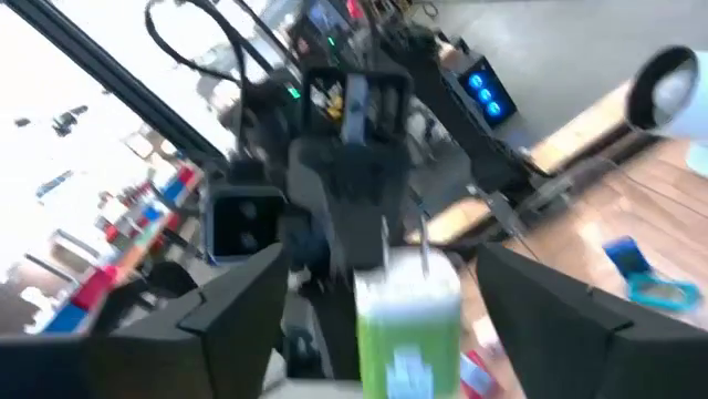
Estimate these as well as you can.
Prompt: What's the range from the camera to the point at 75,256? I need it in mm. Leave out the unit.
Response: 3612

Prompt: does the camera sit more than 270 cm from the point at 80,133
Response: Yes.

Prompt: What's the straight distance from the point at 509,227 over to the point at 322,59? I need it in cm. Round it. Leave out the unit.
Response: 59

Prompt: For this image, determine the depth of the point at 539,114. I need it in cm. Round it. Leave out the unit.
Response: 235

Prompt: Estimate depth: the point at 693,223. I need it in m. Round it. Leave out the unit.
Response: 0.48

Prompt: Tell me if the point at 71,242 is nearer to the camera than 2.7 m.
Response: No.

